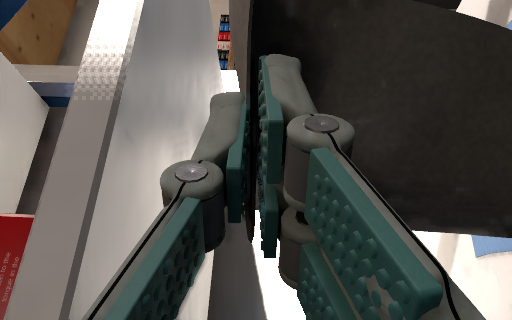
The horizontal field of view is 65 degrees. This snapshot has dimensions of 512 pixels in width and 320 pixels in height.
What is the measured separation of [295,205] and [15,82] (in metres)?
0.716

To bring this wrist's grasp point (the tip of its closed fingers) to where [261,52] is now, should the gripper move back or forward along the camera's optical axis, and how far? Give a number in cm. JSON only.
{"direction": "forward", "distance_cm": 2.8}

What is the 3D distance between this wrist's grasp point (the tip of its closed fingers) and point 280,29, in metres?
0.054

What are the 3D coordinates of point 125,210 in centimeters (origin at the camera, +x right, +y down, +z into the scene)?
(-8.1, 3.1, 25.2)

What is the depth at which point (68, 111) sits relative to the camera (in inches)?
9.09

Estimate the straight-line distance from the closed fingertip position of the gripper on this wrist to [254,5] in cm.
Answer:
4.3

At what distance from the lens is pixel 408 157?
0.542 feet

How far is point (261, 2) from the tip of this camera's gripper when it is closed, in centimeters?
5.7

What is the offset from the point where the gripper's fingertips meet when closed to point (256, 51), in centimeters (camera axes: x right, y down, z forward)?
(0.1, -3.5, 2.6)

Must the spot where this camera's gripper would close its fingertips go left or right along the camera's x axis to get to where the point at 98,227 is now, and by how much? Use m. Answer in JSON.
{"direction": "left", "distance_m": 0.082}

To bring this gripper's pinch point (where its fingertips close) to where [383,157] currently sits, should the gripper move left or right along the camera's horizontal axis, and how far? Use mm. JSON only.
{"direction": "right", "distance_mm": 53}

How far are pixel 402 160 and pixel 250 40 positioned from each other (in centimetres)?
8.1

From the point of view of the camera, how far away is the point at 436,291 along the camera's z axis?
52mm

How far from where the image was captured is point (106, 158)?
221 mm

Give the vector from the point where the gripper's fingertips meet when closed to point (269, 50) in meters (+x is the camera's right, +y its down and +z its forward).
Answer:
(0.006, -0.036, 0.030)

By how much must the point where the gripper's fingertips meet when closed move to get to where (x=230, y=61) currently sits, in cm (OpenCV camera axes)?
(-23.1, -88.7, 355.2)

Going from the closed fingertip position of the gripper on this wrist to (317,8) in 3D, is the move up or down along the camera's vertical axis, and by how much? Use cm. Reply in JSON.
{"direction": "up", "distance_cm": 5.2}

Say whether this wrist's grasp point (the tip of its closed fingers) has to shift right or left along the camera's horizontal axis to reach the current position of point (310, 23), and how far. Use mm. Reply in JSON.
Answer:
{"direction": "right", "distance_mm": 22}

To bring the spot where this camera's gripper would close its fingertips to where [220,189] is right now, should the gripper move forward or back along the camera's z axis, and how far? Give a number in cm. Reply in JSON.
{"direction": "back", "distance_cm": 3.6}

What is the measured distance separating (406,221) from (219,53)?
12.489ft
